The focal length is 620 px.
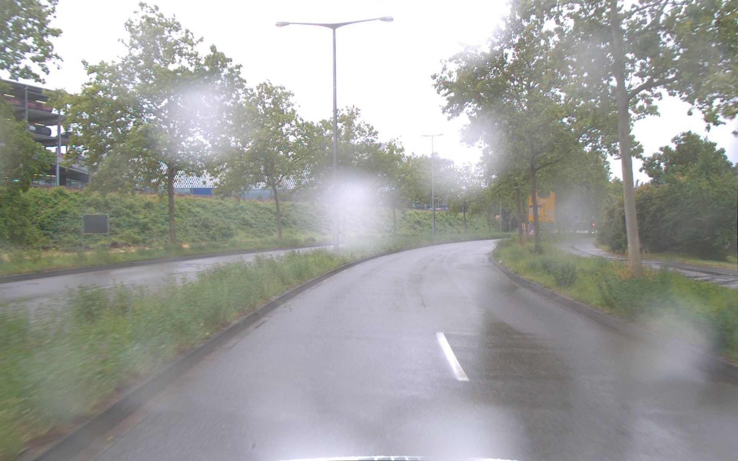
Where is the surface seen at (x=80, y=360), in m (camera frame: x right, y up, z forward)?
(-2.25, -0.97, 4.74)

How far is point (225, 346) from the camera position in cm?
796

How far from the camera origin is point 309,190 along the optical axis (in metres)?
62.6

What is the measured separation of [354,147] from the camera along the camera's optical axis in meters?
60.2

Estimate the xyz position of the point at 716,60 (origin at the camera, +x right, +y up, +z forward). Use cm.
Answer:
(614, 286, 1118)

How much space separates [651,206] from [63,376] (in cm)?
3432

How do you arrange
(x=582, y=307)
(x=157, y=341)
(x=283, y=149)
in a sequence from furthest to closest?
(x=283, y=149)
(x=582, y=307)
(x=157, y=341)

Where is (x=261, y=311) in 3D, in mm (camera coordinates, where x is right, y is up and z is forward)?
(-1919, -1370, 10487)

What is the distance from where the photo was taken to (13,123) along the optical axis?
152ft

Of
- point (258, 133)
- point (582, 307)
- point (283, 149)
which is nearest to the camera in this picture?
point (582, 307)

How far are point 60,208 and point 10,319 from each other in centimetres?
5777

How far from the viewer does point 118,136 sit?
29.2 m

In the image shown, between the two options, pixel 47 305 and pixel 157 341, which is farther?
pixel 47 305

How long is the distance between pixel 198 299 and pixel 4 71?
1357 cm

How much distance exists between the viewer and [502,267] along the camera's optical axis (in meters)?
25.2

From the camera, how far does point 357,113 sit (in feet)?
203

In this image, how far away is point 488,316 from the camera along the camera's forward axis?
11.5 metres

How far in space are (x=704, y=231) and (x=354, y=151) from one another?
36525 mm

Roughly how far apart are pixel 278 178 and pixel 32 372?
157 ft

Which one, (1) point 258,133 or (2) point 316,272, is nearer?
(2) point 316,272

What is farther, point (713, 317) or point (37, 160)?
point (37, 160)

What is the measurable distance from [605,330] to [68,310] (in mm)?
7889

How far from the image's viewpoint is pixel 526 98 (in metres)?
26.2
